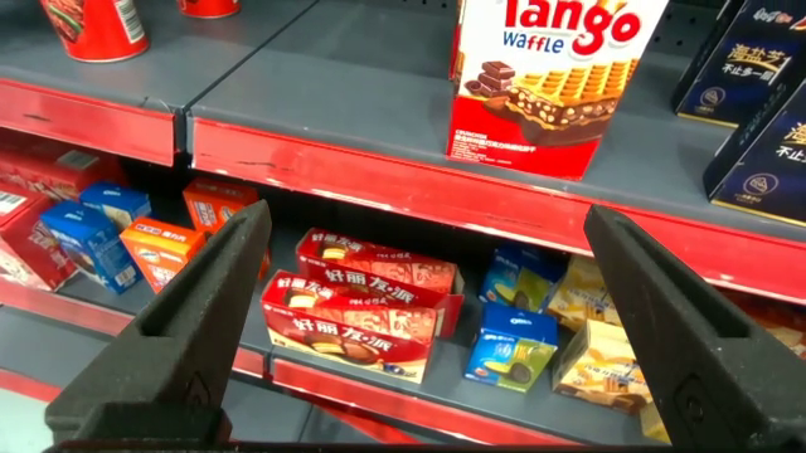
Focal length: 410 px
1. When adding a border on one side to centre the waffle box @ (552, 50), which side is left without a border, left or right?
left
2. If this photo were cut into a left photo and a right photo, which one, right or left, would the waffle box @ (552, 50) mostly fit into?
right
